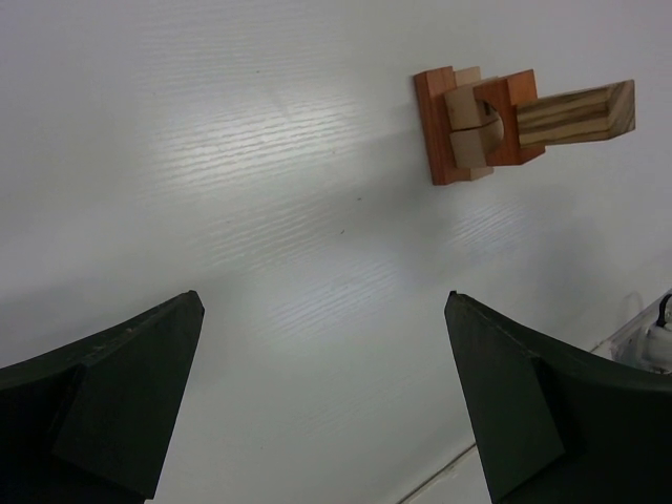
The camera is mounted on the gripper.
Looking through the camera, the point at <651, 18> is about 479 mm away.
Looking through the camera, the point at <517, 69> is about 377 mm away.
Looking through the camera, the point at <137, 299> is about 240 mm away.
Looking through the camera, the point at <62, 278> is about 220 mm away.
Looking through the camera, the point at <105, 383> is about 90 mm away.
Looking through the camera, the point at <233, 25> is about 248 mm away.
